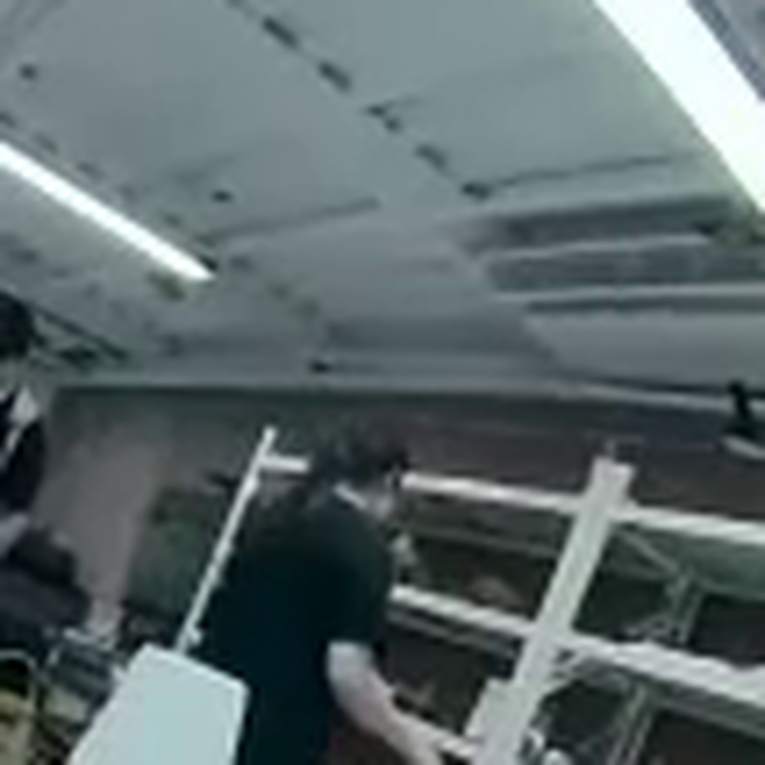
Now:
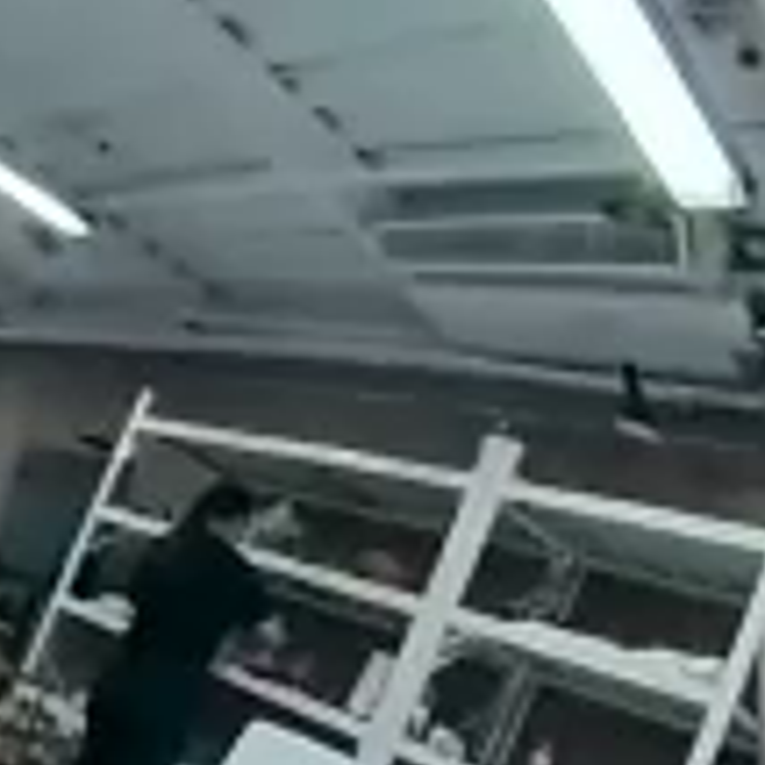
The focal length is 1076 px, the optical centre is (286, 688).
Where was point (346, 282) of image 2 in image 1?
[461, 315]
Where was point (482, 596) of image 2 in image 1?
[595, 619]
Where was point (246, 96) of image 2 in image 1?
[351, 138]
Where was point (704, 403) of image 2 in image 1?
out of view
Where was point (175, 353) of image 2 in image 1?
[302, 393]
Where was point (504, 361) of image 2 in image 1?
[618, 386]
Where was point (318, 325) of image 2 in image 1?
[437, 359]
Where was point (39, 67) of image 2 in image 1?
[154, 121]
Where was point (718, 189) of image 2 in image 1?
out of view
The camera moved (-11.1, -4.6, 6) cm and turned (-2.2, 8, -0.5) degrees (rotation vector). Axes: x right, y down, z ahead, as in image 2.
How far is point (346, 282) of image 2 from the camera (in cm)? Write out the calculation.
Match in image 1: (461, 315)
Lens distortion: too large to triangulate
Depth by eye ≈ 444.5 cm
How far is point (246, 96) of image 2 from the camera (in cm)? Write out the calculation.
Match in image 1: (351, 138)
Lens distortion: too large to triangulate
Depth by eye ≈ 344.7 cm
